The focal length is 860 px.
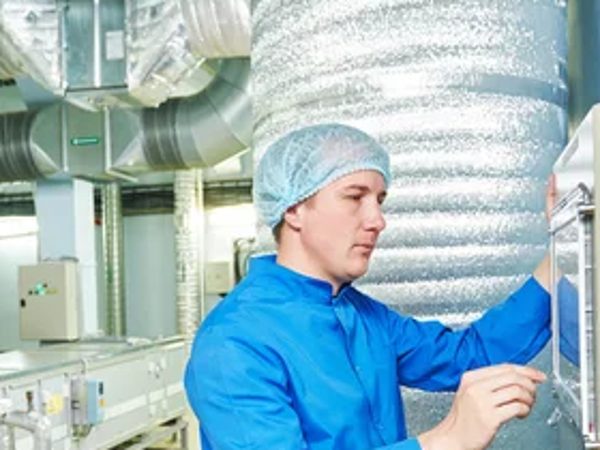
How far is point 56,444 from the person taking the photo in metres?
4.02

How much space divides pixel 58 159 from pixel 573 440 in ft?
14.9

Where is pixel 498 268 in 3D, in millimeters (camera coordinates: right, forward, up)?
(332, 1487, -76)

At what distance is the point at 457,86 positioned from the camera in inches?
57.7

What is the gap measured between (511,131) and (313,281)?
44 cm

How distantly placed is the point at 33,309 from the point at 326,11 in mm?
4082

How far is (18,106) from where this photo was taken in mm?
9585

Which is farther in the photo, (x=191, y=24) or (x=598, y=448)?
(x=191, y=24)

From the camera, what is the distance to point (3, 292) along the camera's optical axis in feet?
37.1

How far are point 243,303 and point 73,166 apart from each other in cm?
421

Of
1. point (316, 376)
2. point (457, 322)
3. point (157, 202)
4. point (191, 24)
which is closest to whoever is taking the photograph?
point (316, 376)

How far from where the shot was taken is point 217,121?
16.8 feet

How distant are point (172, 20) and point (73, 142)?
1954 mm

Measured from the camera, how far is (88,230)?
18.2ft

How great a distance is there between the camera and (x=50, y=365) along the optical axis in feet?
13.2

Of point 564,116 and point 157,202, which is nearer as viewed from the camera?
point 564,116

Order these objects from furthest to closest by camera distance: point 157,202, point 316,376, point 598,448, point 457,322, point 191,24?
point 157,202 > point 191,24 > point 457,322 > point 316,376 > point 598,448

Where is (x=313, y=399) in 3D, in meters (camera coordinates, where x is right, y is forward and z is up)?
(0.02, 1.20, -0.25)

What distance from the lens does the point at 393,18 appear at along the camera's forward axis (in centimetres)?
148

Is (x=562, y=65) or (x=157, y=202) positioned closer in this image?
(x=562, y=65)

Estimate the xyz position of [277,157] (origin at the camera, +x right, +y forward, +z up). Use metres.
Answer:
(-0.04, 1.33, 0.10)

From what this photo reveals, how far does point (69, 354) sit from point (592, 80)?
3442mm

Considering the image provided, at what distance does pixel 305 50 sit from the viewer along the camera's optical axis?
155cm
